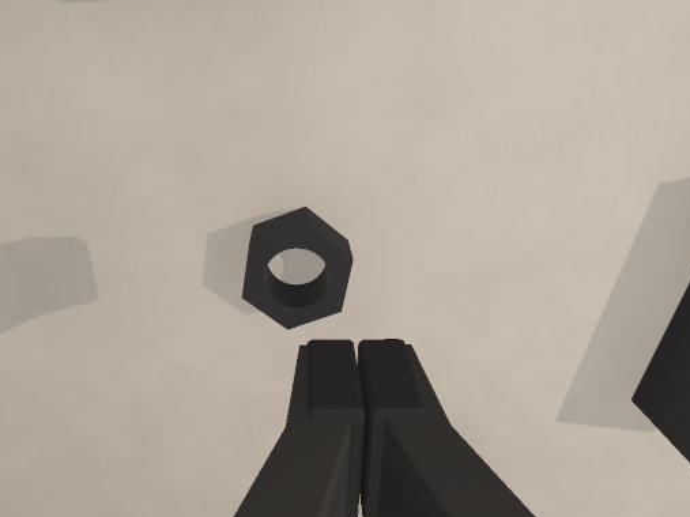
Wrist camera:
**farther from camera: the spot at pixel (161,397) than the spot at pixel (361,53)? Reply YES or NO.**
YES

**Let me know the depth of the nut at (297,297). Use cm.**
20.5 cm from the camera.

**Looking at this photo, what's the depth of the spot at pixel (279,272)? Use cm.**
I'd estimate 21.2 cm.

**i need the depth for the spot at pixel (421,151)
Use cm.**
That's 19.9 cm.

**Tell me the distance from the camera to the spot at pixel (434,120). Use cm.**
About 19.5 cm.

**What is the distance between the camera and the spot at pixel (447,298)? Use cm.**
Around 22.4 cm.

